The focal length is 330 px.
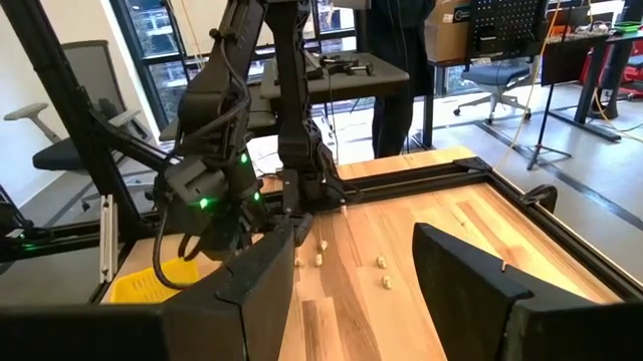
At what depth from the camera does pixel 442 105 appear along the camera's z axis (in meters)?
3.52

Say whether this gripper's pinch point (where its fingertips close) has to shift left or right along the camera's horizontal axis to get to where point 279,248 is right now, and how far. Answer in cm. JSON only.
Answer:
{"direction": "left", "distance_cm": 2.3}

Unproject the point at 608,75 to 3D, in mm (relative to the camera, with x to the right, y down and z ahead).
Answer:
(2503, -933, 2875)

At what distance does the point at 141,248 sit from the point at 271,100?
1.827 feet

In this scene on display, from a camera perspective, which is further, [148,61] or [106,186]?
[148,61]

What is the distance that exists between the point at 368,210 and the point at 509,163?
2.25 metres

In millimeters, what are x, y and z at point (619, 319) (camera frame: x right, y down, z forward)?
(35, 17, 39)

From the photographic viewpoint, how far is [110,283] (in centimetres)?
53.7

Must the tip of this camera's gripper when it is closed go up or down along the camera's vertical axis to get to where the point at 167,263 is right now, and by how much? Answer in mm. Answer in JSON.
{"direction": "down", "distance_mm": 105}

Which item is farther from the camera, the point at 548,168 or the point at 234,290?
the point at 548,168

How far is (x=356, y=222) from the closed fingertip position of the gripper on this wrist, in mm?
510

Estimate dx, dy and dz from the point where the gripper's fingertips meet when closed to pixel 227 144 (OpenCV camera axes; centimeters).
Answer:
(-12.5, -5.9, 26.1)

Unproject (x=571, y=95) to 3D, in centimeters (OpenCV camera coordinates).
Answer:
(258.9, -89.9, 342.7)

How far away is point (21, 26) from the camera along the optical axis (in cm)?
44.7

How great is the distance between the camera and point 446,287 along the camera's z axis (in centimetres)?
8.2

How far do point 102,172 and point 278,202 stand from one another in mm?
318

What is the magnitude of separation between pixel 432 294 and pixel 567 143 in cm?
322.2

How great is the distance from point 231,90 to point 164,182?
5.00 inches

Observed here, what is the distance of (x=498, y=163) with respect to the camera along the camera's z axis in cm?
248.4

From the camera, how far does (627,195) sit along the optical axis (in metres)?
1.98

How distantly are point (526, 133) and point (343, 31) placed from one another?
1.94 metres

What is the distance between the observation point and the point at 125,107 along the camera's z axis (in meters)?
2.14

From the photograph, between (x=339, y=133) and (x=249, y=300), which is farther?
(x=339, y=133)

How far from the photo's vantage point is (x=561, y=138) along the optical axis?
9.003 ft

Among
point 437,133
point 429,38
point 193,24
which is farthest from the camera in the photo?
point 437,133

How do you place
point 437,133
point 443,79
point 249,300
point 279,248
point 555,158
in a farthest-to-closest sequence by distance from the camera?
1. point 443,79
2. point 437,133
3. point 555,158
4. point 279,248
5. point 249,300

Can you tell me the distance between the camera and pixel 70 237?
0.65 m
